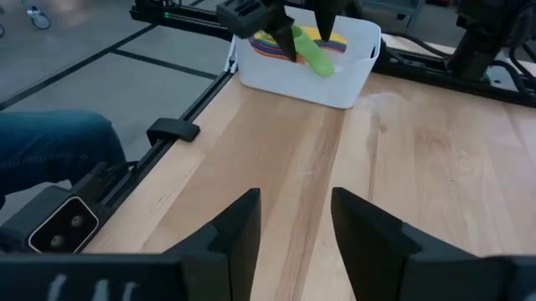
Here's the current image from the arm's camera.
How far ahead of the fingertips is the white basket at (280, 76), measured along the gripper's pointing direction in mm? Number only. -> 288
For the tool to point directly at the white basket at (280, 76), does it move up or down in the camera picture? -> up
